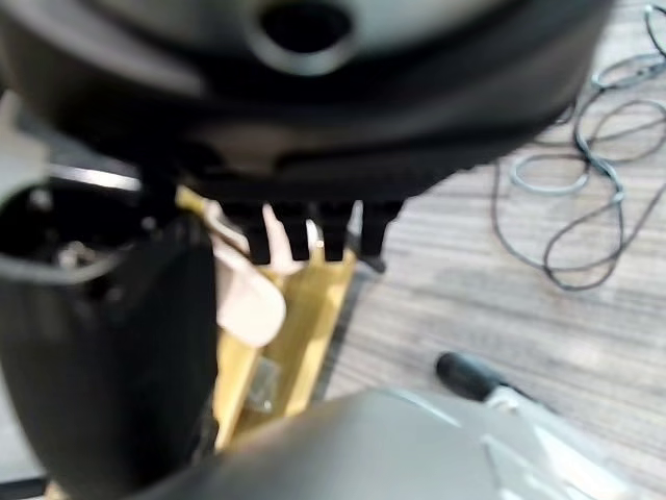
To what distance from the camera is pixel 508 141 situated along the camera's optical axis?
5.6 cm

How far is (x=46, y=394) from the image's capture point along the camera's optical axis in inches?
2.40

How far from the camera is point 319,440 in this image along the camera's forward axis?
93mm

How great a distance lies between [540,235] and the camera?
520 mm

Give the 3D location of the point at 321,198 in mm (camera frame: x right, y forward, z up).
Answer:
(-3, 75, 14)

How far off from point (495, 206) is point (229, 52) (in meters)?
0.61

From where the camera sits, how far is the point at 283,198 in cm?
7.4

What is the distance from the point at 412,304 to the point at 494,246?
0.18 meters

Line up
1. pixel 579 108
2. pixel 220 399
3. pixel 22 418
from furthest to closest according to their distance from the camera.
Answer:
1. pixel 579 108
2. pixel 220 399
3. pixel 22 418

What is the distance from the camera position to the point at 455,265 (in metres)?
0.58

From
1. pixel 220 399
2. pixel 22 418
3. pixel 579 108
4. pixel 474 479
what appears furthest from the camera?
pixel 579 108

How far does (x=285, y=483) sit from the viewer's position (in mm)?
74

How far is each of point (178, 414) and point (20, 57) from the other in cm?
7.6

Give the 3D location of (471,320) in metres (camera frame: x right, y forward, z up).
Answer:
(0.237, 0.537, -0.105)

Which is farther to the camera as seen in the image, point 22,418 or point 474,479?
point 474,479

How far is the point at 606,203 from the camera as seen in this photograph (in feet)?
1.59

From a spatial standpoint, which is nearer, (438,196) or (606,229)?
(606,229)

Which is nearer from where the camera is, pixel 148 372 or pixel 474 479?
pixel 148 372

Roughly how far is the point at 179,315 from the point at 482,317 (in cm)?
54.8

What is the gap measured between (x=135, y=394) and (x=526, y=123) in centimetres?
9.3

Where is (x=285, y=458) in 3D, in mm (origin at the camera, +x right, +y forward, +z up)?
(-13, 83, -53)

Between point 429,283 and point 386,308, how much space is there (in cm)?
9.6

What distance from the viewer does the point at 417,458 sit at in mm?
103
